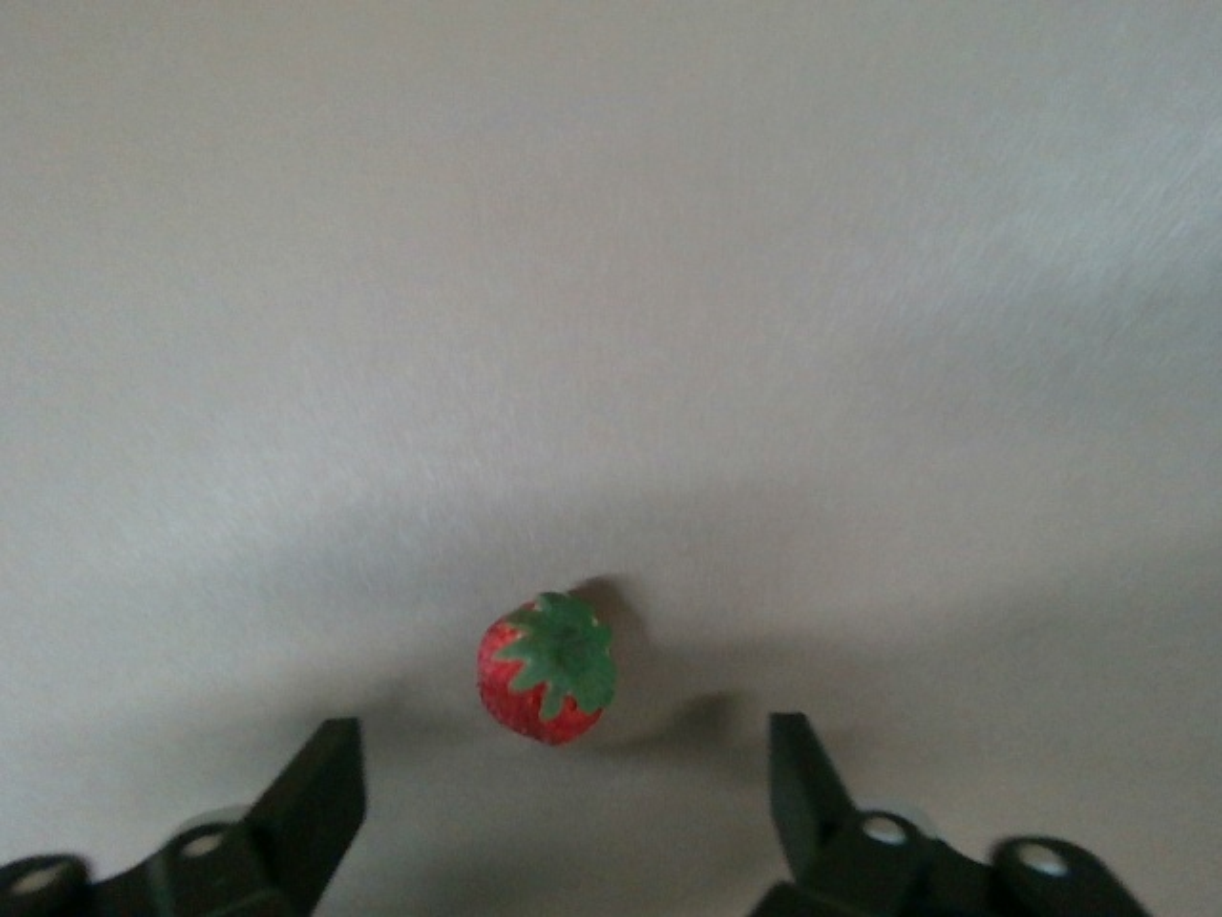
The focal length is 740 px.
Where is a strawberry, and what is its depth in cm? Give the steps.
Position in the image: (545, 658)
Endpoints: (490, 709), (609, 630)
Apparent size = √((609 - 490)² + (709 - 630)²) = 143 px
True size ≈ 3.1 cm
Depth = focal length × true size / apparent size = 740 × 3.1 / 143 = 16.0 cm
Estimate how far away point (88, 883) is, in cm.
10.3
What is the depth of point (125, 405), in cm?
20.0
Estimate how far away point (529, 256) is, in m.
0.175
